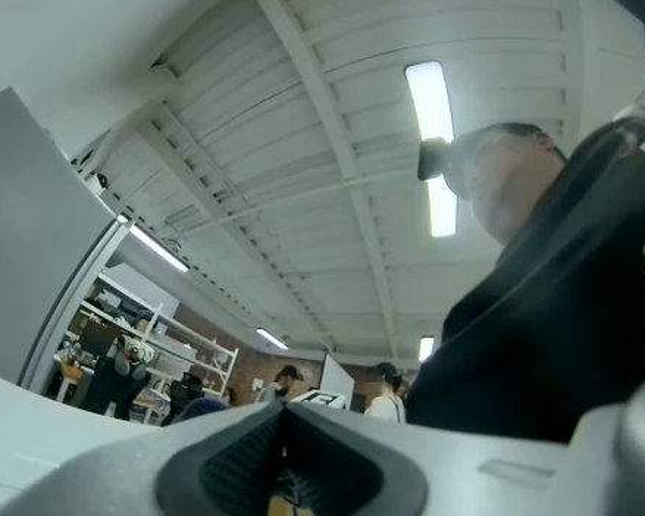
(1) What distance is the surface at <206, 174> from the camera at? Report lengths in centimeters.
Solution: 197.2 centimeters.
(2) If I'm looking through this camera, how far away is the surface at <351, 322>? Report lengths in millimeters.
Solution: 3972 millimeters.
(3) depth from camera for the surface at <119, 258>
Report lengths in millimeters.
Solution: 2665 millimeters.
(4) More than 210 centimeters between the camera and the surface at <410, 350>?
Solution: Yes.
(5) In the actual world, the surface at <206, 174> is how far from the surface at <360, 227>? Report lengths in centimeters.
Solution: 156.9 centimeters.
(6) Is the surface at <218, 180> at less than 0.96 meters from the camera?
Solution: No.
